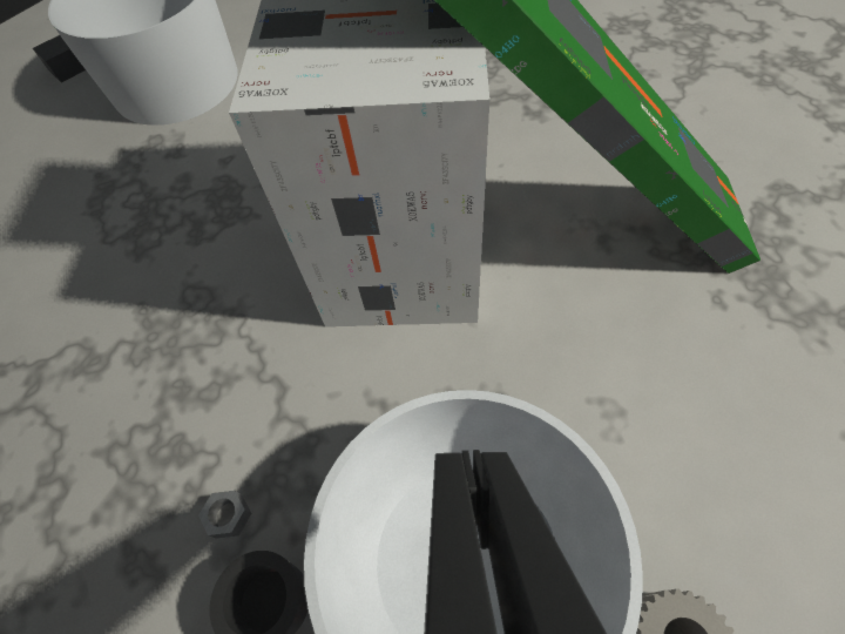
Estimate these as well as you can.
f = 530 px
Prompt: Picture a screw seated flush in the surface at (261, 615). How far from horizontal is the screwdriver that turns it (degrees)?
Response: 90 degrees

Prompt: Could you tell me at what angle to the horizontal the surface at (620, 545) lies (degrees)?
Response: 88 degrees

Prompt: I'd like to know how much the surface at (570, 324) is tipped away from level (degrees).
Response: 0 degrees

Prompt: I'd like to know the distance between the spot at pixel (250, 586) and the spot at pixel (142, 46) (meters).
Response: 0.288 m

